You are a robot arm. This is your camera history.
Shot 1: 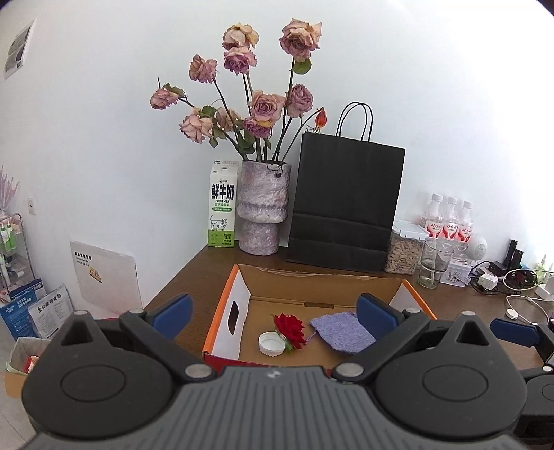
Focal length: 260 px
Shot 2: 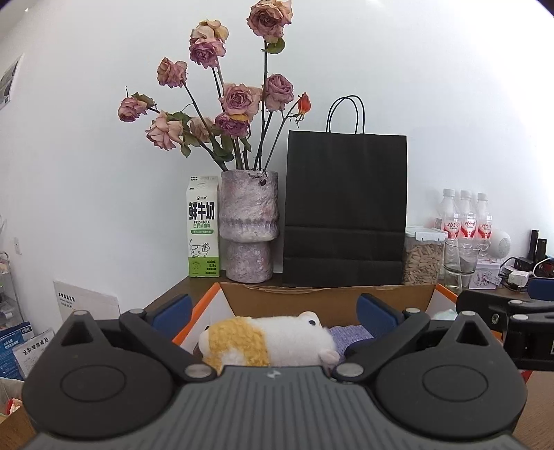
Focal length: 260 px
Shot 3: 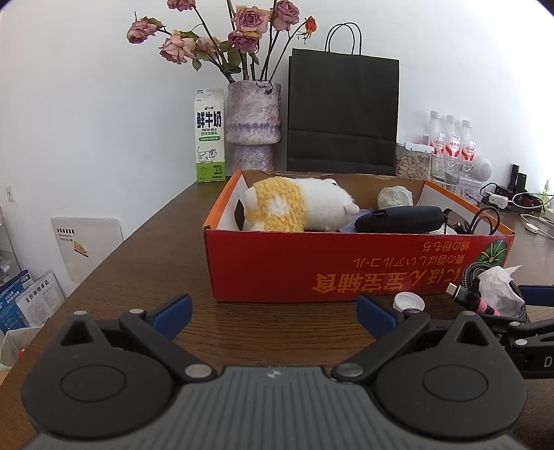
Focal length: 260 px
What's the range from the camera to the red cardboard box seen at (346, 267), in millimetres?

203

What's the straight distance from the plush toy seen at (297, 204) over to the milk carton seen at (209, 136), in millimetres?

421

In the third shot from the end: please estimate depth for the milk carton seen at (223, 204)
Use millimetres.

668

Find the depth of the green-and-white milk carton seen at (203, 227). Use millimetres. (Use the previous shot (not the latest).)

567

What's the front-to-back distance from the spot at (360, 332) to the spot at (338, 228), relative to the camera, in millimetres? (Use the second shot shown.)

191

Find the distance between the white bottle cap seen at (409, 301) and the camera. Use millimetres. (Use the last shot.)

207

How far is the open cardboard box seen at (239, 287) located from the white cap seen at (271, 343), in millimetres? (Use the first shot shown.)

117

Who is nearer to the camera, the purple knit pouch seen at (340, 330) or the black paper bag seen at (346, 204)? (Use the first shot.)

purple knit pouch

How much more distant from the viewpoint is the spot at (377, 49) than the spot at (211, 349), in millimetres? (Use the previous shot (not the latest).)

344

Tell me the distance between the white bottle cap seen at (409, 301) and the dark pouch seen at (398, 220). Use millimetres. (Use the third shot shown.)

81

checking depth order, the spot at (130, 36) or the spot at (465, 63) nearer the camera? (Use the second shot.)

spot at (465, 63)

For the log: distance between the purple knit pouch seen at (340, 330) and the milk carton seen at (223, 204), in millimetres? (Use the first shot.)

434

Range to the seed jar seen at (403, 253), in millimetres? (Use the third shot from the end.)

623

